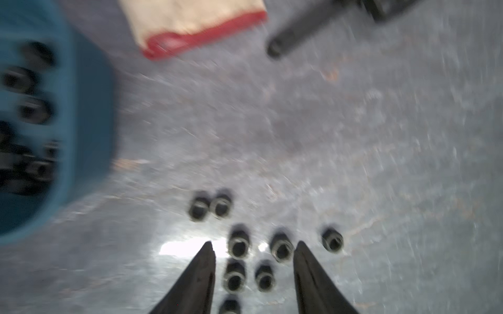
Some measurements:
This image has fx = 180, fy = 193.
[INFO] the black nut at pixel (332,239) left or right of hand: right
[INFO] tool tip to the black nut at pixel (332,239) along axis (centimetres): 8.0
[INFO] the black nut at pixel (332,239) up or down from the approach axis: down
